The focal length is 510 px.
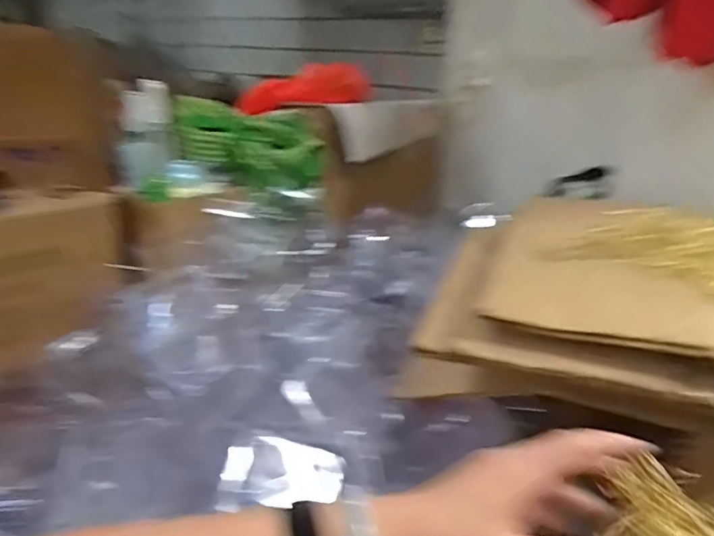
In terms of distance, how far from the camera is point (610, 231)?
57.6 cm

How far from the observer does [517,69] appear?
0.966 m

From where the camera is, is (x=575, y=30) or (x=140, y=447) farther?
(x=575, y=30)

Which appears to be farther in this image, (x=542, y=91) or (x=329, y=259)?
(x=542, y=91)

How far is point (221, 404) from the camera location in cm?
47.6

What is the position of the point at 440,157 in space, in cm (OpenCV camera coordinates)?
(17.4, -23.0, 107.0)

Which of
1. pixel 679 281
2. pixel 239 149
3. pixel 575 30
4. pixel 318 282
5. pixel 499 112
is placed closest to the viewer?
pixel 679 281

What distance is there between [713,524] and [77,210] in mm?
652

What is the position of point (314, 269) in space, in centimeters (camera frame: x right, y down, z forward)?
(-5.2, 0.1, 63.6)

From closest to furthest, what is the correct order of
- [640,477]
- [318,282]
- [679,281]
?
[640,477] → [679,281] → [318,282]

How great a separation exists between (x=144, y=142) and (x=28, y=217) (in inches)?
6.61

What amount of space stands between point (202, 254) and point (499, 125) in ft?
2.189

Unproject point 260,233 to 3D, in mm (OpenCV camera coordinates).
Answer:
(-120, -42, 635)

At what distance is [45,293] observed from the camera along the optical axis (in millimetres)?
585

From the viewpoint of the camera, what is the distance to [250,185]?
0.717 meters

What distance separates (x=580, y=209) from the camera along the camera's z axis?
25.84 inches

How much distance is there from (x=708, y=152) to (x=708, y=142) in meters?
0.013

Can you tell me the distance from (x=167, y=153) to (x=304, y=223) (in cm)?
20.8

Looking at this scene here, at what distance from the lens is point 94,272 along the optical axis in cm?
57.9

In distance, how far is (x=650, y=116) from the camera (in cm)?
68.9

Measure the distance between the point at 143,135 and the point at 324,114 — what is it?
0.861ft

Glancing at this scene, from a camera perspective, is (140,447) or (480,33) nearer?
(140,447)

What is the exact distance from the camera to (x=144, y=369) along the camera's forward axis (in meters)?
0.572
